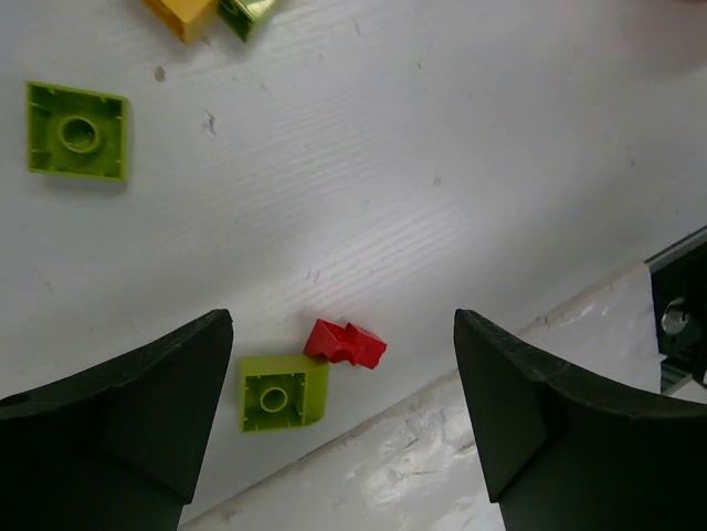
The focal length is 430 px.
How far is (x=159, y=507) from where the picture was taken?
9.6cm

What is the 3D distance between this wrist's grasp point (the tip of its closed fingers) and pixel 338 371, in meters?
0.101

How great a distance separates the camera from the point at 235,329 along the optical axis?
0.217 meters

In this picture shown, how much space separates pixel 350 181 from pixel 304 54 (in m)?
0.063

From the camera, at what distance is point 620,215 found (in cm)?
29.2

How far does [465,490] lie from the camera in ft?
0.973

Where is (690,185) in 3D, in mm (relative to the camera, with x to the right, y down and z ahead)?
(242, -63, 310)

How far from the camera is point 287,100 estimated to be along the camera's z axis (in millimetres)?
202

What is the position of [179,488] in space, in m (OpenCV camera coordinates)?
(-0.044, 0.054, 0.106)

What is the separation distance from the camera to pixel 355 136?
217 millimetres

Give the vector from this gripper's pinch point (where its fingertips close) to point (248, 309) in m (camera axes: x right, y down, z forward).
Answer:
(-0.049, 0.003, 0.067)

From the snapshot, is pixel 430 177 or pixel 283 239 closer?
pixel 283 239

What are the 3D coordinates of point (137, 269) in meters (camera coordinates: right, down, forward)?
(-0.099, -0.001, 0.195)

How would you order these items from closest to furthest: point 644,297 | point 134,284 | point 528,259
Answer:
point 134,284 < point 528,259 < point 644,297

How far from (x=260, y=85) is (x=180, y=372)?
14.1 cm

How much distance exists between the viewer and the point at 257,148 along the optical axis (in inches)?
7.94

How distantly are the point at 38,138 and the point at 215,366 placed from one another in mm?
108

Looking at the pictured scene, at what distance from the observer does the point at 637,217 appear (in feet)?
0.979

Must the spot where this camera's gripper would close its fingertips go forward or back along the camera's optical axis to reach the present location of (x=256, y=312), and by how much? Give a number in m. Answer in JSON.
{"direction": "forward", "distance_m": 0.069}

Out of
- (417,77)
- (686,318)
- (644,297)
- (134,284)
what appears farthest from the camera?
(686,318)

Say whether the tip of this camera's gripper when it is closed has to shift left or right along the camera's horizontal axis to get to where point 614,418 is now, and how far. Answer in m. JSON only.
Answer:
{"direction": "right", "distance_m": 0.040}

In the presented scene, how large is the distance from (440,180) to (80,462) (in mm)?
208

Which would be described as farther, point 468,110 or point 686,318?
point 686,318

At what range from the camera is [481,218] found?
25.3 centimetres

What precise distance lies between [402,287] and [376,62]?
11.7cm

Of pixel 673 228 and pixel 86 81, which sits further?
pixel 673 228

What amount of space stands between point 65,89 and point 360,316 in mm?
164
